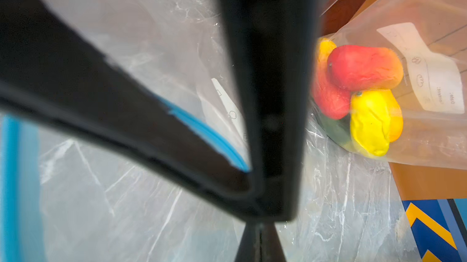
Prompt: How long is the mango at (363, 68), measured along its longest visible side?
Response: 9.4 cm.

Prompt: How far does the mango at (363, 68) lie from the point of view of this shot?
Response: 26.2 cm.

